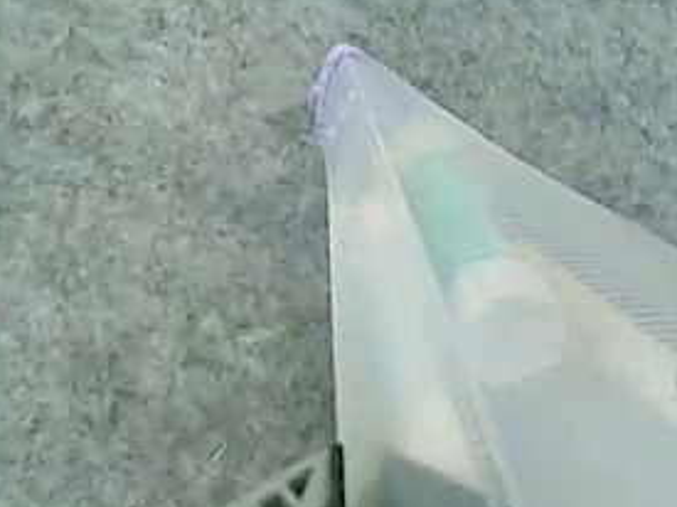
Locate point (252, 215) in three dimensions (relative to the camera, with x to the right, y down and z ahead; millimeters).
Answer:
(-22, -10, 289)

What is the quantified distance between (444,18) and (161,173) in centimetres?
9.6

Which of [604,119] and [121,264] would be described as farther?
[604,119]

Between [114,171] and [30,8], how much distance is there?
44 millimetres

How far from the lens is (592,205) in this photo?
1.066 feet

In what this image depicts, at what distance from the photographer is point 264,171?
0.293 metres

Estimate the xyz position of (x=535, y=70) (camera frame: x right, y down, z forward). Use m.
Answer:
(0.058, -0.054, 0.328)

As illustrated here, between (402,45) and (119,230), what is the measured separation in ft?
0.316

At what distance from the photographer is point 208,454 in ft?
0.893

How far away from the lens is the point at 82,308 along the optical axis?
27.0 cm

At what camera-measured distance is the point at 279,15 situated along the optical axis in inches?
11.95

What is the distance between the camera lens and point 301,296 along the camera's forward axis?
289 millimetres

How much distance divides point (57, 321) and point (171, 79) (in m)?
0.068

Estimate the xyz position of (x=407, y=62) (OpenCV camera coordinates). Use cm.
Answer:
(1.9, -5.3, 31.4)

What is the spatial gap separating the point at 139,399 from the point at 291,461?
0.040 meters

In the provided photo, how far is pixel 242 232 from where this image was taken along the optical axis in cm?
28.7

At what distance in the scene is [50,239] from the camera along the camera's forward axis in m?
0.271

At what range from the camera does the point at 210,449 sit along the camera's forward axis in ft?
0.895
